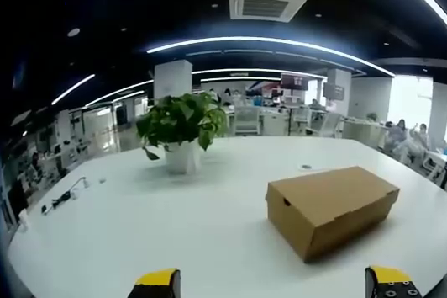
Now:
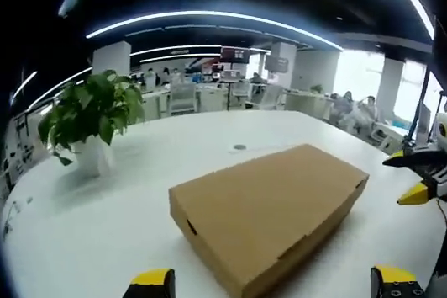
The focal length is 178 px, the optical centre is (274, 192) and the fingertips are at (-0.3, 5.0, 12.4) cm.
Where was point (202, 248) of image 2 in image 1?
[288, 216]
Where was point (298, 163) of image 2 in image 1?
[351, 178]
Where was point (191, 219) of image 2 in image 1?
[286, 197]
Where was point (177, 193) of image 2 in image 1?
[274, 185]
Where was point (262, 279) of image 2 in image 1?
[324, 234]
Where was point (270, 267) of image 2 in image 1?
[329, 221]
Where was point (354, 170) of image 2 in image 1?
[388, 184]
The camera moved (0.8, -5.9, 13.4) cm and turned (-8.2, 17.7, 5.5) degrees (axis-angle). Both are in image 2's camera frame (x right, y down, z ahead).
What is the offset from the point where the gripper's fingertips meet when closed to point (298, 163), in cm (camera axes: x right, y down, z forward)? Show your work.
In image 1: (351, 178)
Lens distortion: too large to triangulate
Depth ~ 29.0 cm
Right of the camera = (x - centre x) * depth / focal length = (298 - 274) * 29.0 / 178 = 3.9 cm
Down from the camera = (y - centre y) * depth / focal length = (163 - 192) * 29.0 / 178 = -4.7 cm
Offset = (right, down, depth) - fingertips = (3.9, -4.7, 29.0) - (-0.3, 5.0, 12.4) = (4.2, -9.7, 16.6) cm
Between the fingers? no
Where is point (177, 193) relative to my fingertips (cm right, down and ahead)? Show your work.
In image 1: (274, 185)
Lens distortion: too large to triangulate
Depth ~ 18.8 cm
Right of the camera ~ -11.4 cm
Down from the camera ~ 0.1 cm
Offset = (right, down, depth) - fingertips = (-11.4, 0.1, 18.8) - (-0.3, 5.0, 12.4) = (-11.1, -4.9, 6.4) cm
Between the fingers? no
